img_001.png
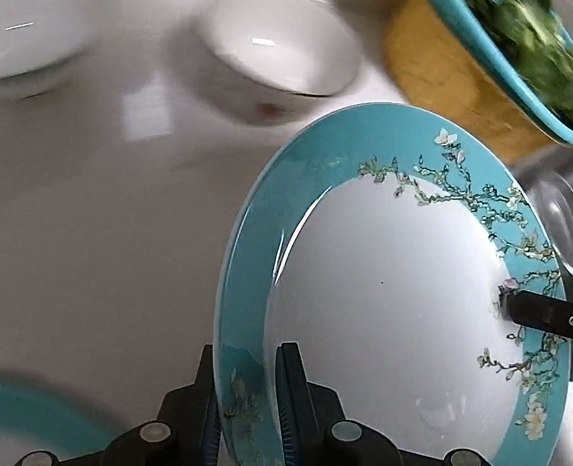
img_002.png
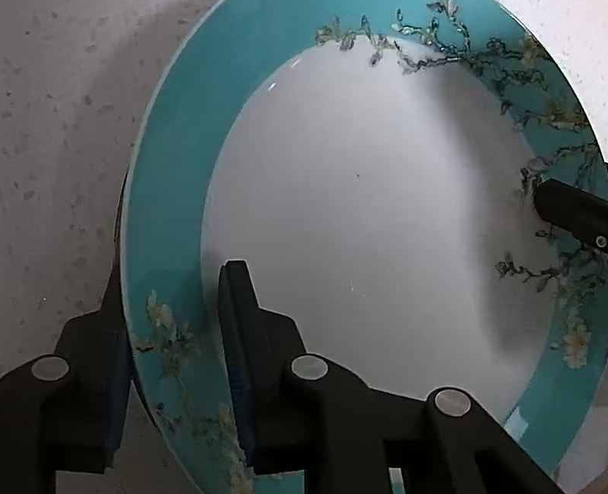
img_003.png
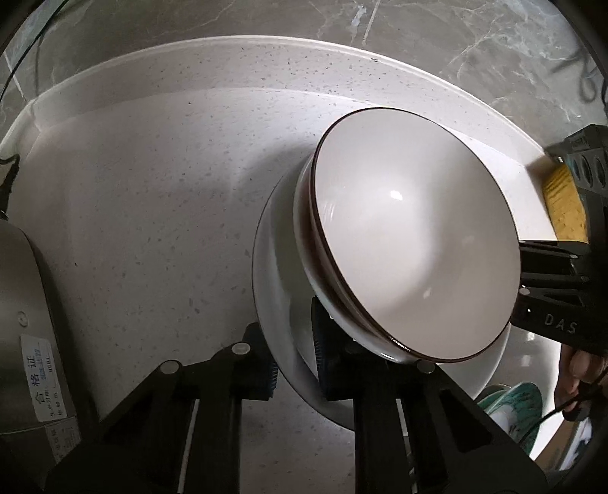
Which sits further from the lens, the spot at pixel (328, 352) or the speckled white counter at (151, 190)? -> the speckled white counter at (151, 190)
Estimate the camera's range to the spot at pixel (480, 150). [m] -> 0.251 m
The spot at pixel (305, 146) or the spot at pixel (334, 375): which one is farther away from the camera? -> the spot at pixel (305, 146)
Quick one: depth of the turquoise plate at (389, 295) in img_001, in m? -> 0.170 m
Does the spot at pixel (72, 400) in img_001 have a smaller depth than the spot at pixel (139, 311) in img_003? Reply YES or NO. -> NO
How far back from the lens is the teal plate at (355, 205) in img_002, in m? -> 0.167 m
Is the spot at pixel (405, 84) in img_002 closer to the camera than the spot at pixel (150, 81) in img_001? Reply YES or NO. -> YES
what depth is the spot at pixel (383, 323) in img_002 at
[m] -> 0.172 m
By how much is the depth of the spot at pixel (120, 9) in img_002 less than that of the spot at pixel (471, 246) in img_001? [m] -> 0.036 m
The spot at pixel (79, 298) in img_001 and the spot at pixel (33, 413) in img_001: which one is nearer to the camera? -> the spot at pixel (33, 413) in img_001
